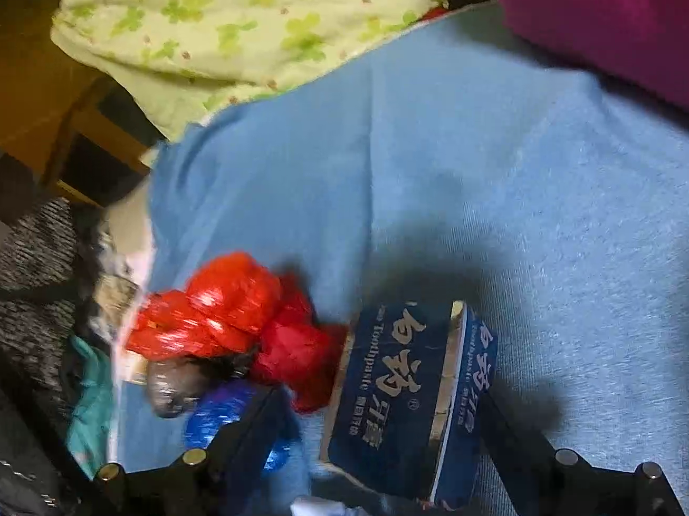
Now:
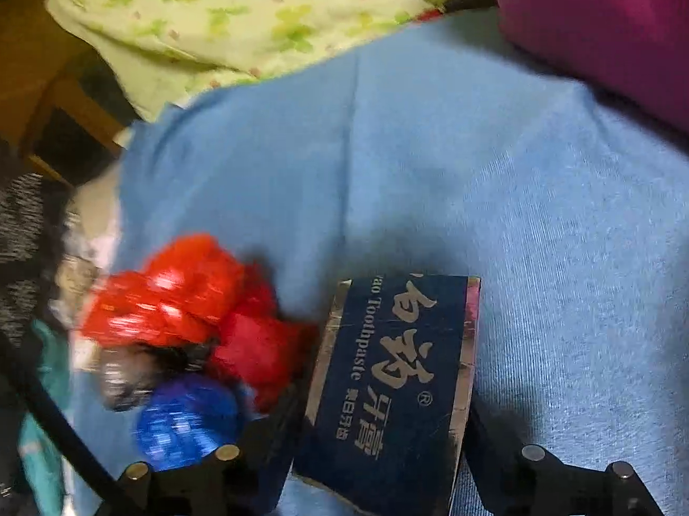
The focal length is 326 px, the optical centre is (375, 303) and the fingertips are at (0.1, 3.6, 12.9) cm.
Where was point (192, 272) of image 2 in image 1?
[231, 288]
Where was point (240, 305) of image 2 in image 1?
[278, 315]
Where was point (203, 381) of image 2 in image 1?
[247, 386]
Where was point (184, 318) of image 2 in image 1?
[226, 330]
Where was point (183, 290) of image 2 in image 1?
[224, 305]
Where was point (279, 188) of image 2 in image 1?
[305, 200]
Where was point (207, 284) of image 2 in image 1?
[246, 298]
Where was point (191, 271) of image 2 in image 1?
[229, 288]
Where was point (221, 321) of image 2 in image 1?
[261, 331]
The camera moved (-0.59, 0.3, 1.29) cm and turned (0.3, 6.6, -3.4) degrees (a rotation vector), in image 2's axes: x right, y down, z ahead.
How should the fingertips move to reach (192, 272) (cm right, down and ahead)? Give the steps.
Same point in image 1: (231, 288)
Lens distortion: too large to triangulate
Estimated depth ≈ 14.0 cm
Right of the camera ≈ -8.9 cm
Down from the camera ≈ -1.5 cm
From the fingertips = (right, down, depth) − fingertips = (-8.9, -1.5, 14.0) − (0.1, 3.6, 12.9) = (-9.0, -5.1, 1.1) cm
Between the fingers? no
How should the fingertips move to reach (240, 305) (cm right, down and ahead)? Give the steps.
Same point in image 1: (278, 315)
Lens distortion: small
With the camera's turn undone = (278, 315) rotated by (-0.3, -6.6, 3.4) degrees = (235, 310)
Disparity in x = 235 − 240 = -5 px, too small to triangulate
Estimated depth ≈ 16.8 cm
Right of the camera ≈ -7.4 cm
Down from the camera ≈ 0.1 cm
From the fingertips = (right, down, depth) − fingertips = (-7.4, 0.1, 16.8) − (0.1, 3.6, 12.9) = (-7.5, -3.5, 3.9) cm
Between the fingers? no
